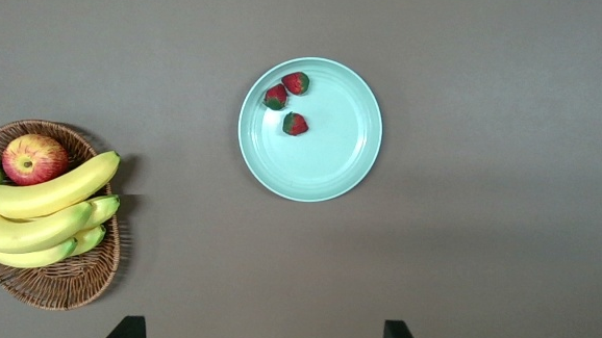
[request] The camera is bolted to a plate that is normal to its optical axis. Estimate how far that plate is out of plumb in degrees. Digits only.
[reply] 85
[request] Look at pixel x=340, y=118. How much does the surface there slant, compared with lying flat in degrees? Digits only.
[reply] 3
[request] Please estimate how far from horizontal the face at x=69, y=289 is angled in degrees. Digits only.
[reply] 35
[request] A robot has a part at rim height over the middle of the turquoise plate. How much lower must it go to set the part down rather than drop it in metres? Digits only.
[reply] 0.018
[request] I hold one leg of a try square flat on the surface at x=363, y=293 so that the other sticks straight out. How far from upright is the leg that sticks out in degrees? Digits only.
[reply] 0
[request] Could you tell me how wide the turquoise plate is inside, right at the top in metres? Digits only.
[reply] 0.188
